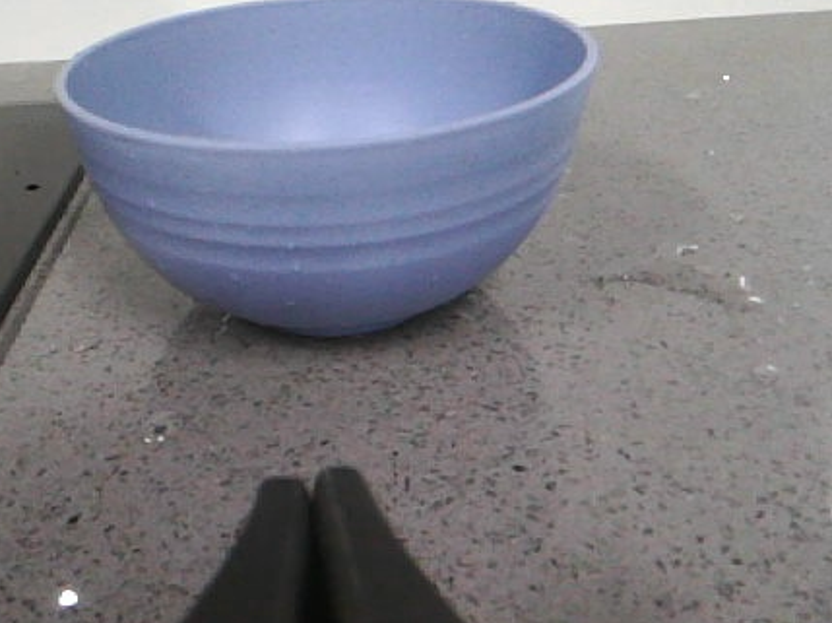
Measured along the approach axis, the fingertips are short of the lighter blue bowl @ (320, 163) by 10.5 centimeters.
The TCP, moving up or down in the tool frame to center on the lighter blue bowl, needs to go 2.3 centimeters up.
